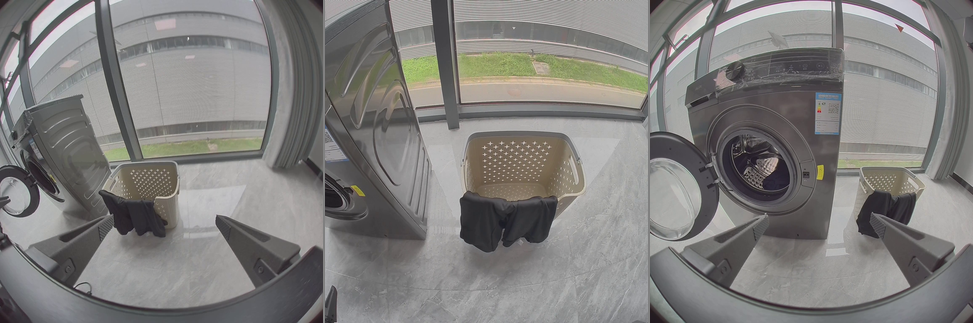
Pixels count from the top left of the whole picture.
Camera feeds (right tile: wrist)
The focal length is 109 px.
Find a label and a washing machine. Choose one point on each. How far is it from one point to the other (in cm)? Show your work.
Label: pixel (828, 113), depth ≈ 26.8 cm
Washing machine: pixel (805, 197), depth ≈ 40.2 cm
Offset across the image ≈ 27.3 cm
Depth offset = 40.2 − 26.8 = 13.4 cm
Straight-line distance = √(offset across the image² + depth offset²) = √(27.3² + 13.4²) = 30.4 cm
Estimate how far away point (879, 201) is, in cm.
43.5
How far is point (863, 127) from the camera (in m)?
1.052
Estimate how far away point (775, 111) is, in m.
0.266
